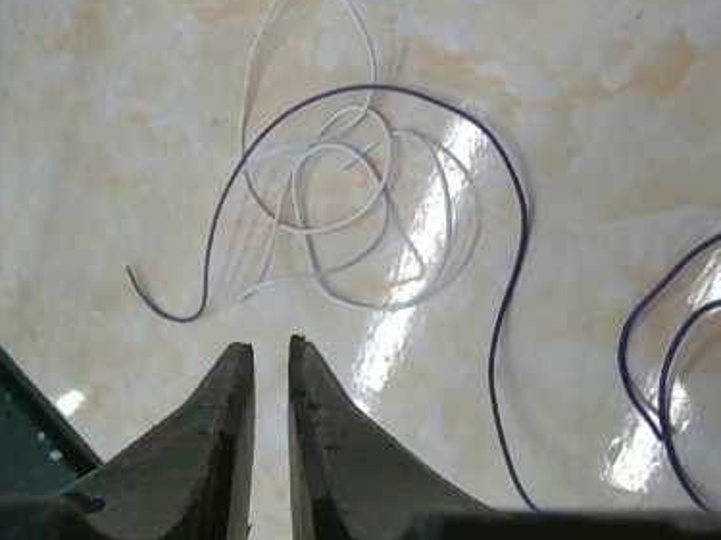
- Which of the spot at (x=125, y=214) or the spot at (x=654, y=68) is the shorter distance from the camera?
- The spot at (x=654, y=68)
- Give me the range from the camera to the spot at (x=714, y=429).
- 9.0 inches
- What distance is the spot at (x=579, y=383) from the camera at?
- 10.0 inches
